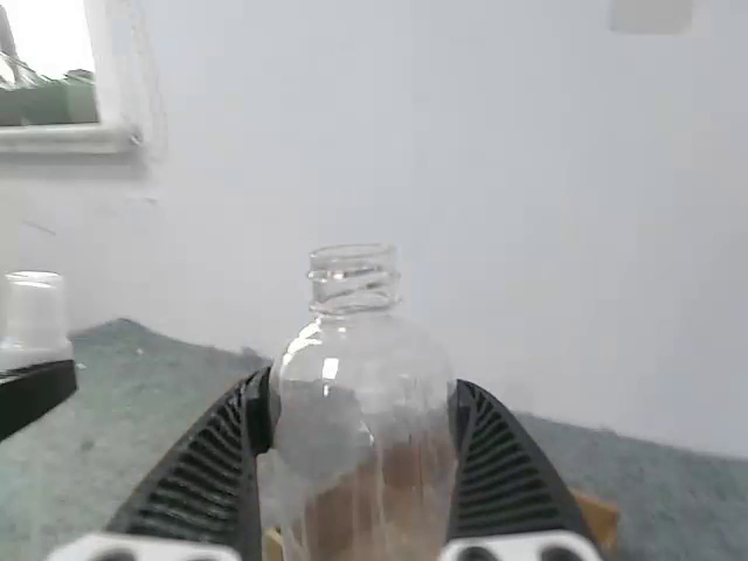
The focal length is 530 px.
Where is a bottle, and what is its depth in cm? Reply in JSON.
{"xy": [362, 386], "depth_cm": 11.2}
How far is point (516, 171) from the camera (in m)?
0.48
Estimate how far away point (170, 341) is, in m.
0.72
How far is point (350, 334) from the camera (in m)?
0.12
